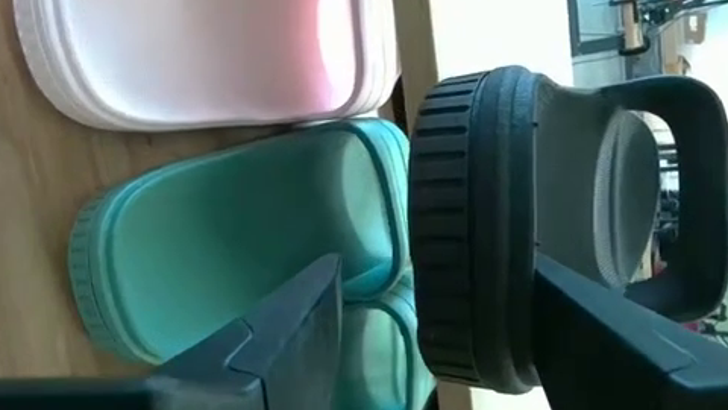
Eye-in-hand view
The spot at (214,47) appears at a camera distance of 8.7 inches.
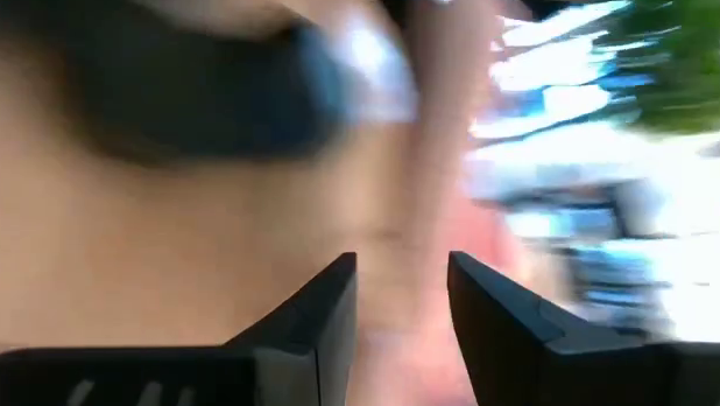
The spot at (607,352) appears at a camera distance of 1.7 inches.
